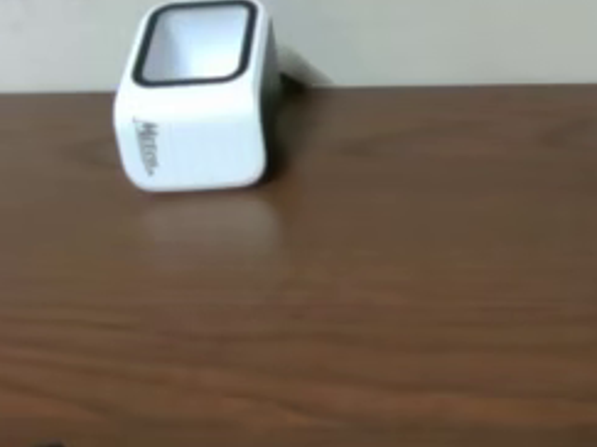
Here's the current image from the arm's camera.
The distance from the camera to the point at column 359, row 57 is 61 cm.
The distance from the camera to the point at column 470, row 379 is 34 cm.
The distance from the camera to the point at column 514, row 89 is 59 cm.
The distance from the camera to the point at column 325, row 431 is 33 cm.
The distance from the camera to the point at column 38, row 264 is 48 cm.
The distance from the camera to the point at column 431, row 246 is 43 cm.
